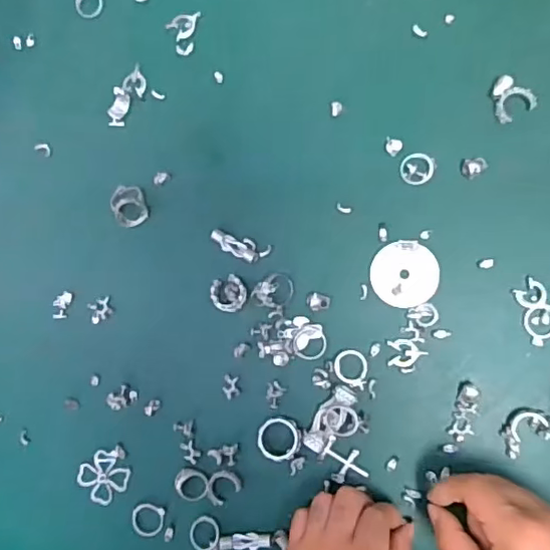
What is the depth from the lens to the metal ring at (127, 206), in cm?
40.0
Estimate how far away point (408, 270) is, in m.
0.370
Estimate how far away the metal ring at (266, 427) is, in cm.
37.6
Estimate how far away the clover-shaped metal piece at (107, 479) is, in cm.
40.3
